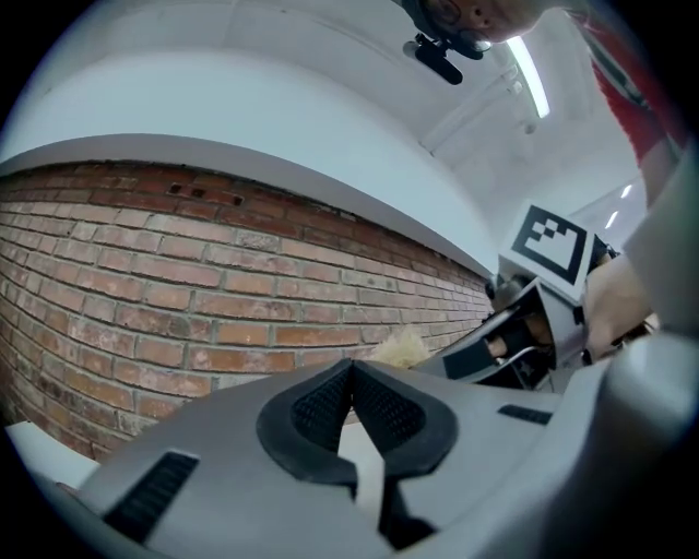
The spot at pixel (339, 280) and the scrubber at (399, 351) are 15 inches apart.
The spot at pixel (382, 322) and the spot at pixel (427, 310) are 12 inches apart.
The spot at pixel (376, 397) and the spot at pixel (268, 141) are 22 inches apart.
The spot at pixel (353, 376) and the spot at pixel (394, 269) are 24 inches apart.
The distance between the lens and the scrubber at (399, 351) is 6 inches.
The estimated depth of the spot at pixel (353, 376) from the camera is 4 inches.
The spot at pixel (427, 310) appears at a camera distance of 28 inches.
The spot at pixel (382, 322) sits 21 inches from the camera.
